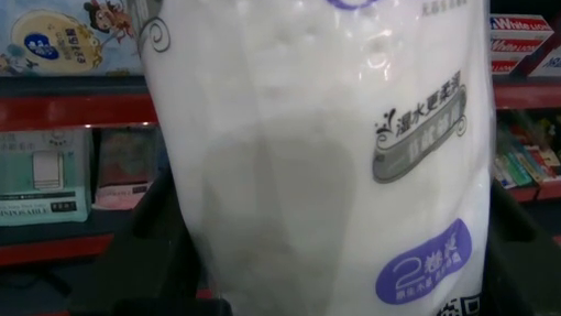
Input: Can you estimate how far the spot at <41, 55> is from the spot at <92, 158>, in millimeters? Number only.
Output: 430
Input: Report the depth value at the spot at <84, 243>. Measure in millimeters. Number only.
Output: 745
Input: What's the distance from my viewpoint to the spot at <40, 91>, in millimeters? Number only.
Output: 400
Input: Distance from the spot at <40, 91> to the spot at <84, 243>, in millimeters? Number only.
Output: 445
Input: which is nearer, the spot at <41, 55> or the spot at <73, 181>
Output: spot at <41, 55>
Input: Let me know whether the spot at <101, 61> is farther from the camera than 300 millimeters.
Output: Yes
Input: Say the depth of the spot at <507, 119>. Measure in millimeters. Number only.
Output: 1012
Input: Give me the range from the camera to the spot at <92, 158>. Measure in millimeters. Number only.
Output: 767
